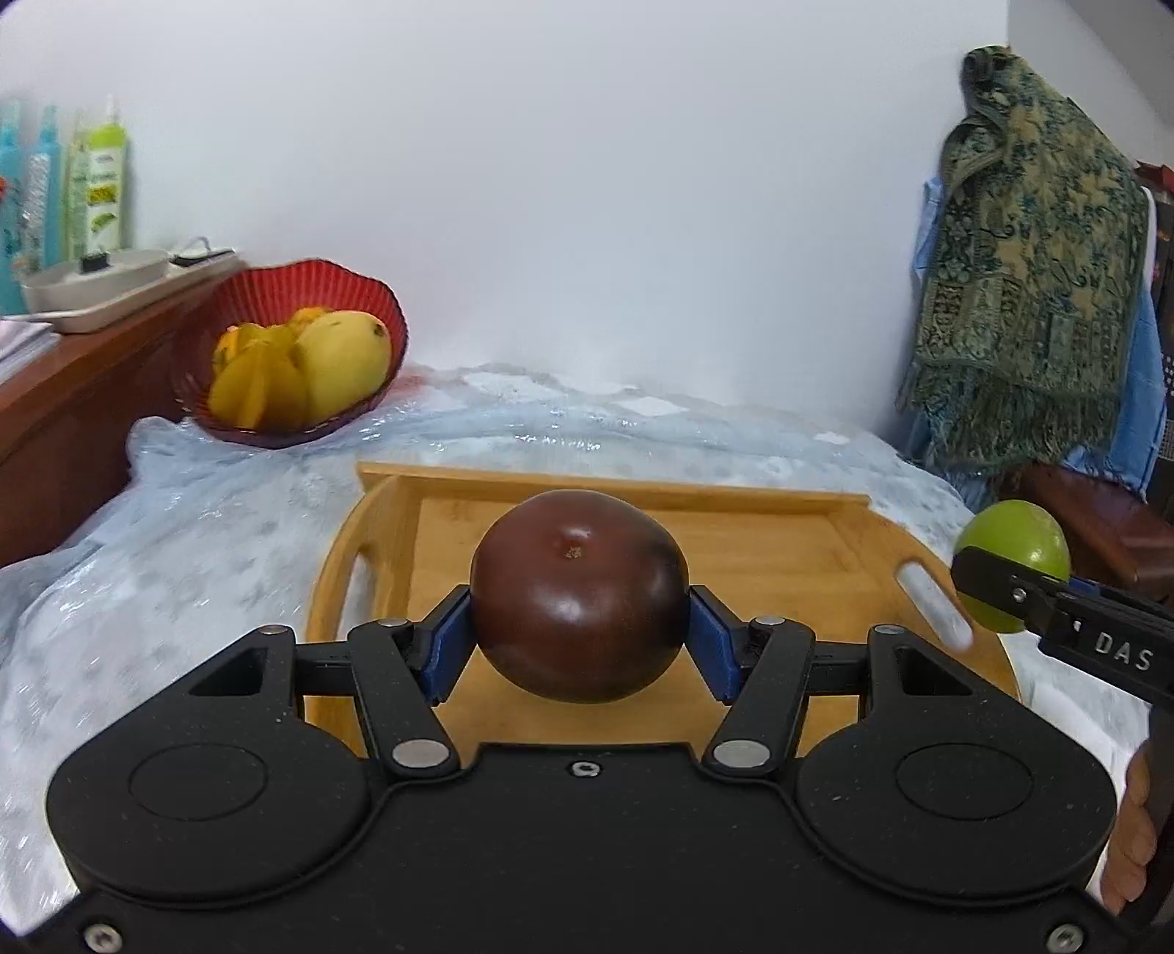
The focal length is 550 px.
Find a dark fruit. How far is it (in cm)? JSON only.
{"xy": [580, 584], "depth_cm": 12.5}
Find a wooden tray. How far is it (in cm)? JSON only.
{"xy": [817, 561], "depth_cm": 34.3}
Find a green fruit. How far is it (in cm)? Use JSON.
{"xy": [1021, 531], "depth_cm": 17.8}
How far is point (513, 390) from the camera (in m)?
0.582
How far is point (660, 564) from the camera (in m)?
0.133
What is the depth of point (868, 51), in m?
0.506
